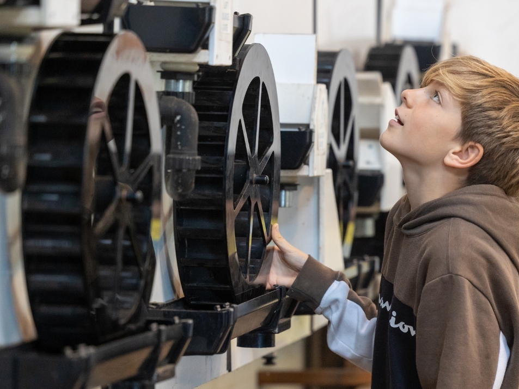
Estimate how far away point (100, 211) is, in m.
1.77
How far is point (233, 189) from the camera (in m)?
2.13
